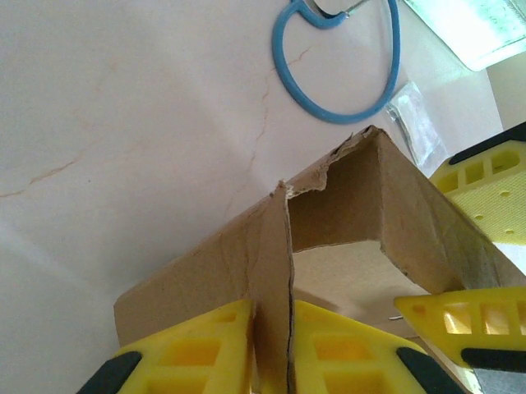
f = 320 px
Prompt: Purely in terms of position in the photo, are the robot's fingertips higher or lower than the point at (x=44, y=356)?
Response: higher

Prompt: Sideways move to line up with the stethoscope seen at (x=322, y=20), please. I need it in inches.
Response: right: 2.2

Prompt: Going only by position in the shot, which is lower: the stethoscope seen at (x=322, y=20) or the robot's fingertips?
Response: the robot's fingertips

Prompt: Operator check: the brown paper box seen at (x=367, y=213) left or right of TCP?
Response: right

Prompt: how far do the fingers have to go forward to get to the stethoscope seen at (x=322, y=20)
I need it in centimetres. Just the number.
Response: 29.2

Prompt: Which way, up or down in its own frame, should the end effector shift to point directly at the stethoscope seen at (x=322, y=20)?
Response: up

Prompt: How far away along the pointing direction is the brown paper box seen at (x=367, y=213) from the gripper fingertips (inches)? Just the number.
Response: 1.0

